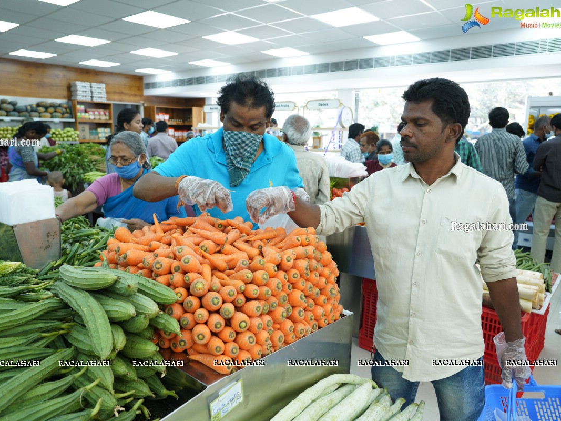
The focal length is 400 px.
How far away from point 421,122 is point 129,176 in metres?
2.03

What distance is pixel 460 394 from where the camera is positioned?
166 cm

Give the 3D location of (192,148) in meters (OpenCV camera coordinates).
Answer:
(-0.47, -0.33, 2.09)

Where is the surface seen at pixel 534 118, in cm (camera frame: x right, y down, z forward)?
(449, -163, 711)

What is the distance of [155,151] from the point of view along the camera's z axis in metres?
8.19

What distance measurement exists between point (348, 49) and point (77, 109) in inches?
330

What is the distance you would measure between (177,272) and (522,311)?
258 centimetres

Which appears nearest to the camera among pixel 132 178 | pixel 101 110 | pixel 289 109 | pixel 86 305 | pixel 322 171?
pixel 86 305

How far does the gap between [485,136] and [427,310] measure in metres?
4.75

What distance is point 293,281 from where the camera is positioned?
57.6 inches

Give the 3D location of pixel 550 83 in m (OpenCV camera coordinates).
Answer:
(6.70, -3.15, 9.98)

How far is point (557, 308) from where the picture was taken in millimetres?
4645

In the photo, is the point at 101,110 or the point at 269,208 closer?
the point at 269,208

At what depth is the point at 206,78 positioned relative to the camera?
12940mm

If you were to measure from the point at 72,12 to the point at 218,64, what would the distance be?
5.61 meters

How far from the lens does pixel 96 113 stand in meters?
12.7

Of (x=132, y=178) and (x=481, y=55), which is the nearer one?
(x=132, y=178)

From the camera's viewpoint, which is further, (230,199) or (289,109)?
(289,109)

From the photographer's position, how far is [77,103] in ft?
40.8

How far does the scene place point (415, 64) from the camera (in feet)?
30.5

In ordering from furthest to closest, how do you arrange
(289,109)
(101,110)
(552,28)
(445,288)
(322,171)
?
(101,110)
(289,109)
(552,28)
(322,171)
(445,288)

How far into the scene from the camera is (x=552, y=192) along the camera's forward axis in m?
5.44

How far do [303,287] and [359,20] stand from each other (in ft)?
23.9
